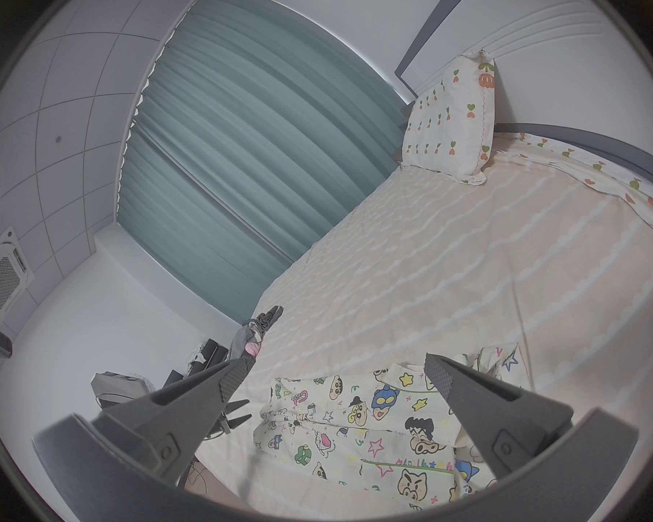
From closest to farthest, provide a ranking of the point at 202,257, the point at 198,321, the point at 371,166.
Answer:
1. the point at 371,166
2. the point at 202,257
3. the point at 198,321

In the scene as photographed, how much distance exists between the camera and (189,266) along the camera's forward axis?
7.177 feet

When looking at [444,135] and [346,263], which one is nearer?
[444,135]

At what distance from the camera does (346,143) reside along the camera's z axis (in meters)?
1.290

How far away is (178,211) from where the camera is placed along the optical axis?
1757mm

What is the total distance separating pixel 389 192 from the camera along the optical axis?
89.4cm

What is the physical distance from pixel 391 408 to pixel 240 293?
8.043ft

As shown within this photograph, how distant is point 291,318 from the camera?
81.5 cm

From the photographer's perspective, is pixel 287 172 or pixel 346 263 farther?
pixel 287 172

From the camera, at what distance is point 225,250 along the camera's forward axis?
1966 millimetres

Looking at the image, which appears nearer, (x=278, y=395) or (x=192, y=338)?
(x=278, y=395)

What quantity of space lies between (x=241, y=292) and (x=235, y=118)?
1.946m

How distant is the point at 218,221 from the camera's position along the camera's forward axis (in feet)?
5.832

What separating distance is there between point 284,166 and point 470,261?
150.2cm

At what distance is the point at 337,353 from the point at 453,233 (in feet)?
1.309

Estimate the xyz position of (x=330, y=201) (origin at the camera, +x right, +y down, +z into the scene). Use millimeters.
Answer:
(31, -499, 1554)

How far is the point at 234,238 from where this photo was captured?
1.868 meters

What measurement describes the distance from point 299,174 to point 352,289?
4.003 ft

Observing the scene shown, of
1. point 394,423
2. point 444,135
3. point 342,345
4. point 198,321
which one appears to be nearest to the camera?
point 394,423

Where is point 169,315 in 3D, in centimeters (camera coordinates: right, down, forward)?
(-219.7, 74.1, 210.5)

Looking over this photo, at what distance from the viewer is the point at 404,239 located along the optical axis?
1.733ft

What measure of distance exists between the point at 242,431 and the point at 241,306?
2.199 m

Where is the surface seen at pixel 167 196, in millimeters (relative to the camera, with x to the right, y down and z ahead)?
(-1777, -730, 1667)
